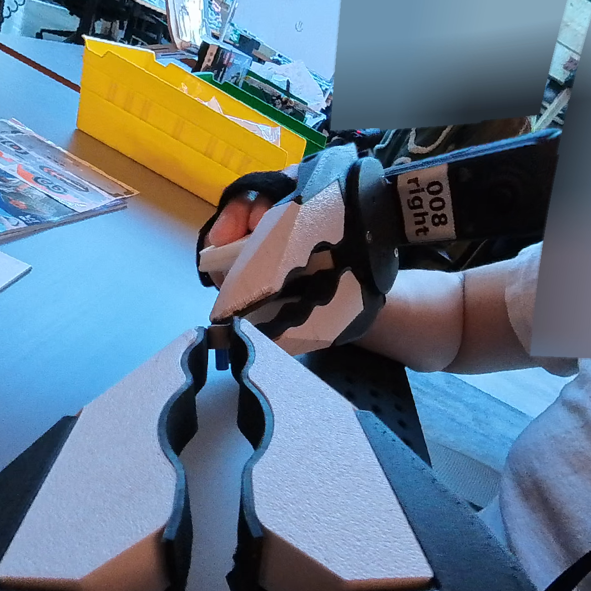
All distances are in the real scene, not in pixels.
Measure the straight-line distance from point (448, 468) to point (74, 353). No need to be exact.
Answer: approximately 48 cm
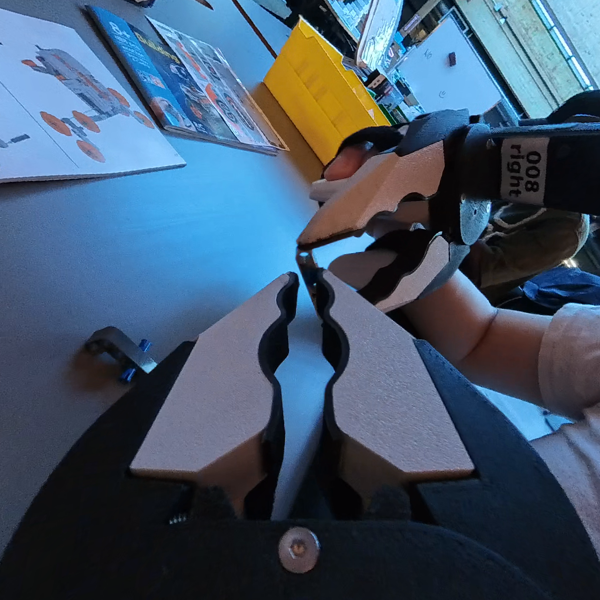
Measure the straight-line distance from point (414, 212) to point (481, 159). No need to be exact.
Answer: approximately 5 cm
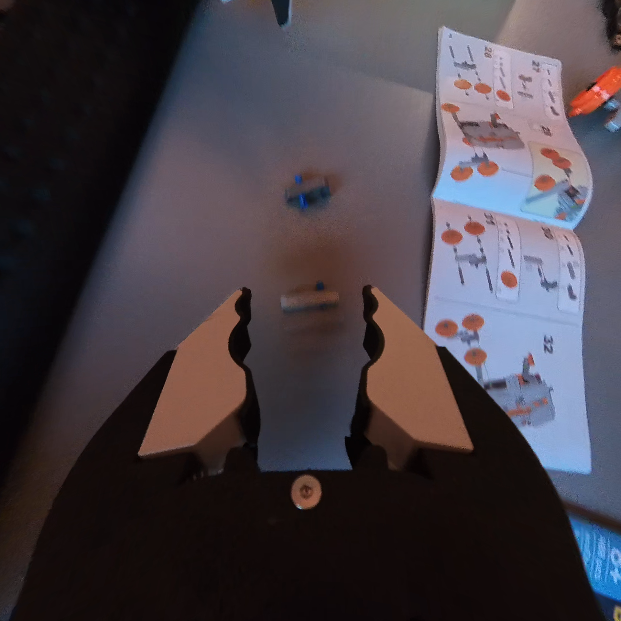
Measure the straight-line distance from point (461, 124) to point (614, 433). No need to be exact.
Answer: approximately 26 cm
